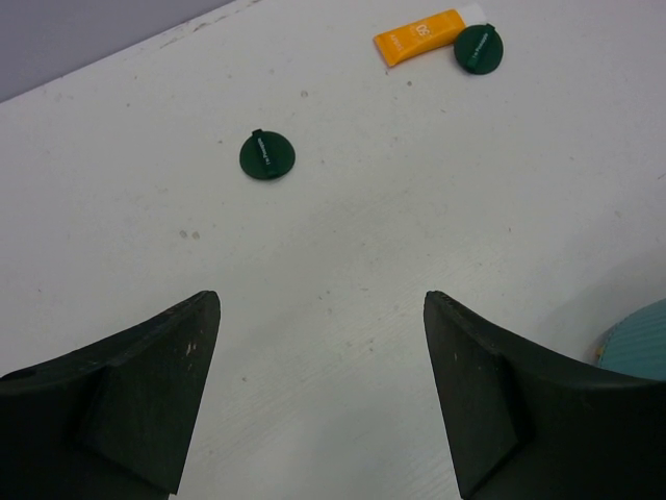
A person stands across from the camera looking straight at it. To that person, is the orange-and-white packet at pixel x=438, y=30 on the left or right side of the dark green compact at pixel x=266, y=153? left
From the camera's view, would pushing the orange-and-white packet at pixel x=438, y=30 on its right side make it slide toward the dark green compact at pixel x=266, y=153? yes
